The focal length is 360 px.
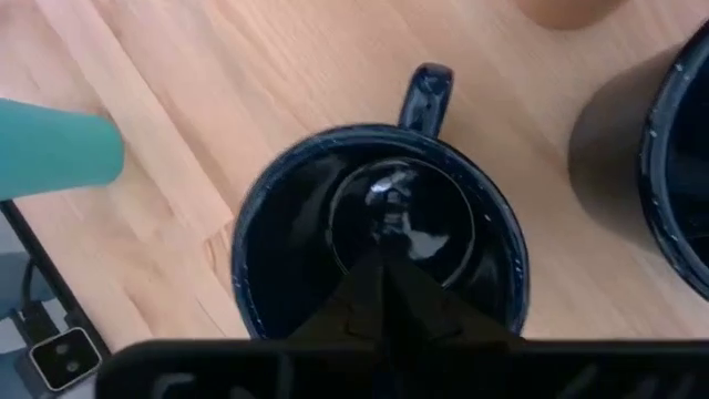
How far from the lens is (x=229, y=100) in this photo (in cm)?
27.2

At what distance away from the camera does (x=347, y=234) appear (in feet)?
0.540

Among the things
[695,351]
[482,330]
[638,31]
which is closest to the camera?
[695,351]

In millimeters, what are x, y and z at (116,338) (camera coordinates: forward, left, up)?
(333, 222, -128)

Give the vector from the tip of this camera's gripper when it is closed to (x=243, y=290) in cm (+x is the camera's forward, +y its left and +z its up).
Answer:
(2.3, 5.1, -1.4)

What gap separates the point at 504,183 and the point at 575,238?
0.045 metres

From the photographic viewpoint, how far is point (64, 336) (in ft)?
1.028

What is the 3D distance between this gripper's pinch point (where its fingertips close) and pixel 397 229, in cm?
5.2

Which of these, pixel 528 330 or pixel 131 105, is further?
pixel 131 105

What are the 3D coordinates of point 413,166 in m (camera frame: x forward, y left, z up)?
(0.152, -0.026, 0.015)

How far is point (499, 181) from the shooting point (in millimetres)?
190

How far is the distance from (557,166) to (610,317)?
0.272 feet

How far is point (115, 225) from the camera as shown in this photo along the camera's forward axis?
317 mm

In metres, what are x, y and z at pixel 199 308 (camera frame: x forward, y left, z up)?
(0.304, 0.130, -0.091)

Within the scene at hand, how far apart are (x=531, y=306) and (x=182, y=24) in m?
0.311

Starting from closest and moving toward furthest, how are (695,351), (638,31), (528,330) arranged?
1. (695,351)
2. (638,31)
3. (528,330)

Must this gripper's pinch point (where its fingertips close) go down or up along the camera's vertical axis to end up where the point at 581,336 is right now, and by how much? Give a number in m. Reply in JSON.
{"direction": "down", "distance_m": 0.053}

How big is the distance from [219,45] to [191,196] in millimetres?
120

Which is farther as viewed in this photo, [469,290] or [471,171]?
[469,290]

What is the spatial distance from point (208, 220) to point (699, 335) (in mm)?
314

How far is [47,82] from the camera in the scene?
0.317 metres

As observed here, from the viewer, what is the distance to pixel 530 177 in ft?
0.609

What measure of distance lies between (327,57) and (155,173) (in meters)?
0.186

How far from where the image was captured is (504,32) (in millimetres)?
181

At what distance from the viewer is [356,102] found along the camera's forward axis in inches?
8.07

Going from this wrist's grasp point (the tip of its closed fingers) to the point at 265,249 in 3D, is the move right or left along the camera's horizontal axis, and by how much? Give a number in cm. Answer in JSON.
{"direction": "left", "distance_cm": 4.5}
